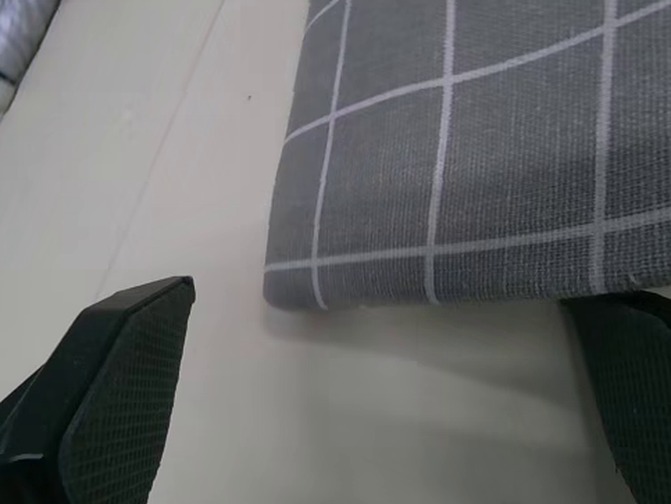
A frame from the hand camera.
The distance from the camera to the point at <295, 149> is 15.0 centimeters.
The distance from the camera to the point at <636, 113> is 7.9 centimeters.
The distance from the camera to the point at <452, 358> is 11.0 centimeters.
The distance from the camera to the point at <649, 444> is 7.4 centimeters.
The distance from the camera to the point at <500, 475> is 9.8 centimeters.
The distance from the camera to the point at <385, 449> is 11.3 centimeters.
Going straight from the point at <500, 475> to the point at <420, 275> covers 3.8 centimeters.
